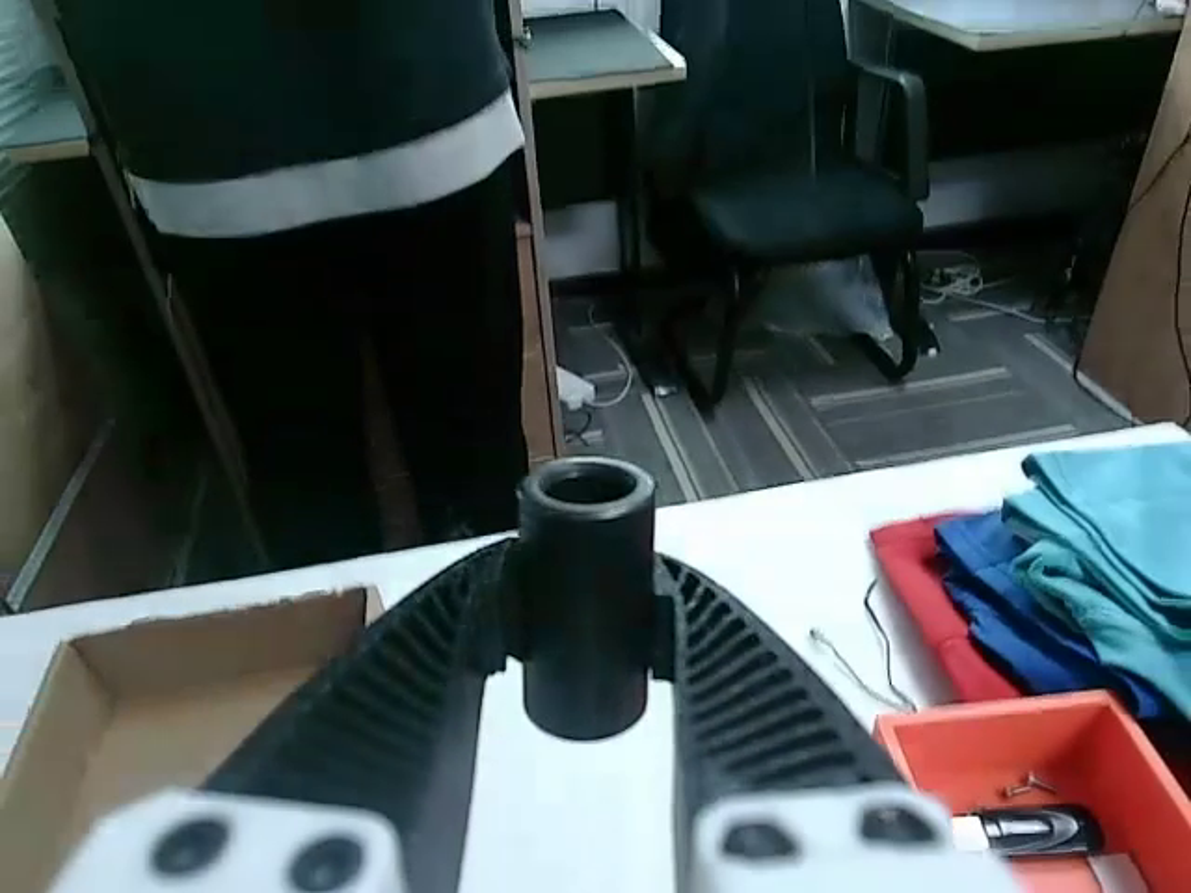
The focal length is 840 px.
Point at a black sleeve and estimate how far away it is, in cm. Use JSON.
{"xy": [587, 540], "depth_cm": 12.7}
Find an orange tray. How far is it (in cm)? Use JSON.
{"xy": [1044, 754], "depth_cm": 35.8}
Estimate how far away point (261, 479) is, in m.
1.01
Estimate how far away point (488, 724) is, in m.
0.41
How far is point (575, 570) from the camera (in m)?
0.13
